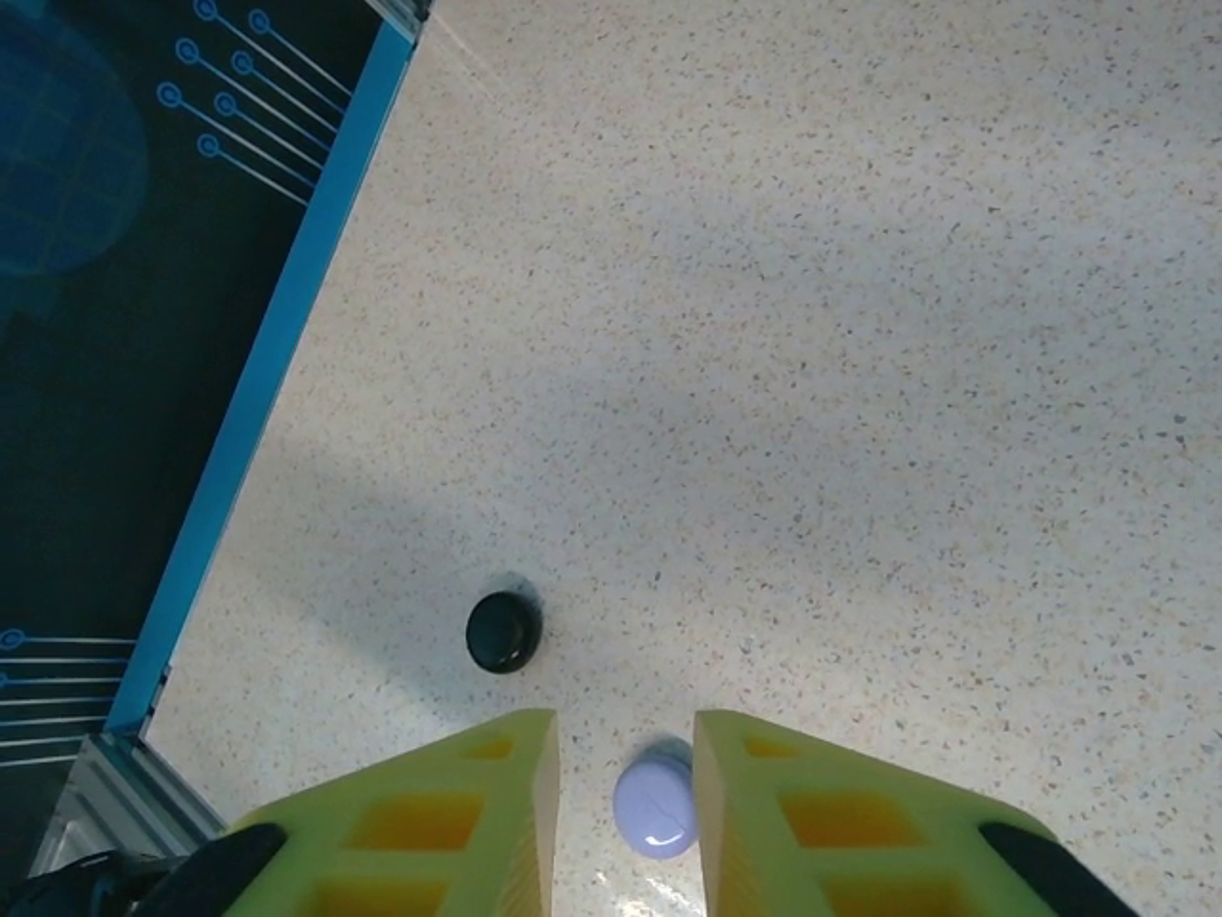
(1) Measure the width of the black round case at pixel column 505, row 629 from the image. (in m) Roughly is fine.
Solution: Approximately 0.05 m.
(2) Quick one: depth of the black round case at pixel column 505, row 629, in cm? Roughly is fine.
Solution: Around 45 cm.
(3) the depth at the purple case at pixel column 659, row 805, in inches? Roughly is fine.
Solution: Around 15 in.
